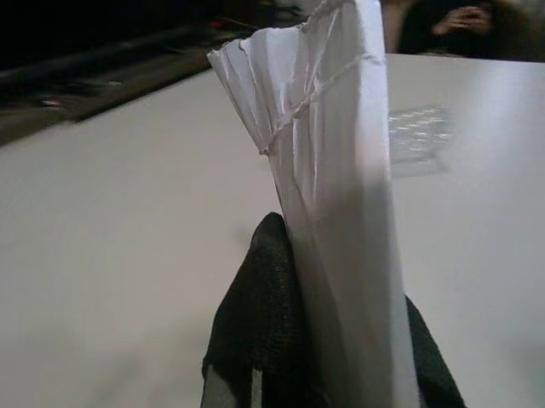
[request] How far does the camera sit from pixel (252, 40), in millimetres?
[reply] 108
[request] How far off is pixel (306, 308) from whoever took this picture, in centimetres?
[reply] 6.8
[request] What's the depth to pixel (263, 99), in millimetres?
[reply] 104
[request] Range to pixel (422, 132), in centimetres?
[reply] 38.9
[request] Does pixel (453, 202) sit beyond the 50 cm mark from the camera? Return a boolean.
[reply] false
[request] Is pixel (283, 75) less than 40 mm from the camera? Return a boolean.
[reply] false
